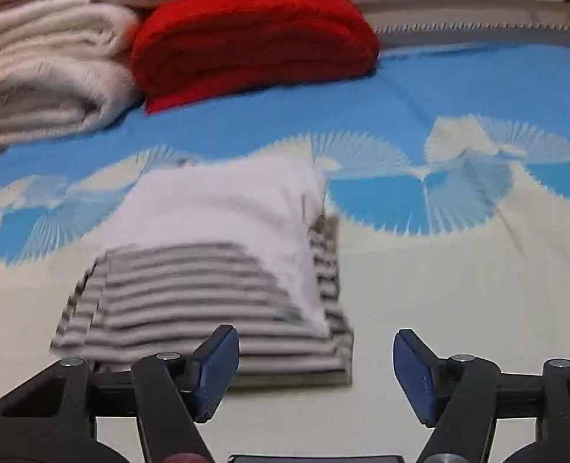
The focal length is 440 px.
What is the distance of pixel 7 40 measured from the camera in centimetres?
94.7

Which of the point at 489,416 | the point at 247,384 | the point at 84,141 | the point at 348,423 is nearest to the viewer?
the point at 489,416

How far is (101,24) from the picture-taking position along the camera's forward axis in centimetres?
94.9

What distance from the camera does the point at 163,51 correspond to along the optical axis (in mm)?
929

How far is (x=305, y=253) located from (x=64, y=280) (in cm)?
33.9

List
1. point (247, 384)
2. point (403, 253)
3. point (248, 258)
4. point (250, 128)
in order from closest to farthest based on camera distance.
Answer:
point (247, 384)
point (248, 258)
point (403, 253)
point (250, 128)

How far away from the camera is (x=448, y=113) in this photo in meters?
0.752

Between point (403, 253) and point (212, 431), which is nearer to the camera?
point (212, 431)

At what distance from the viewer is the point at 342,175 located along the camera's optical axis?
63.5 centimetres

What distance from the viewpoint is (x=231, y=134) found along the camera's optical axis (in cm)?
82.8

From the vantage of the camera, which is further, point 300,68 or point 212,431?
point 300,68

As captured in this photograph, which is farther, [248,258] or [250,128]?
[250,128]

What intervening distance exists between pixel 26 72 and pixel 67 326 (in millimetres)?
878

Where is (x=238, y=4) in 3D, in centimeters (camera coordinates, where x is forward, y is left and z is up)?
(87.3, 10.9, 49.4)

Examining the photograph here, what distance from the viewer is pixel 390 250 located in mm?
475

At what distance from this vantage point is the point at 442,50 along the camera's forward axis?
108.2 centimetres

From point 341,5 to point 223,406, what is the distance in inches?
35.10

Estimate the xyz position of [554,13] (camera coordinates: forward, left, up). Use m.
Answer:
(1.236, -0.958, 0.795)

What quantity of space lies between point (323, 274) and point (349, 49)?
704mm

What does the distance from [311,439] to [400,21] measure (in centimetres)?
139.2

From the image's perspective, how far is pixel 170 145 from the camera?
2.733ft

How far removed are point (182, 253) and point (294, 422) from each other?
0.183m

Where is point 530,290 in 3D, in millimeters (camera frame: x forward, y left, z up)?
(383, -240, -58)
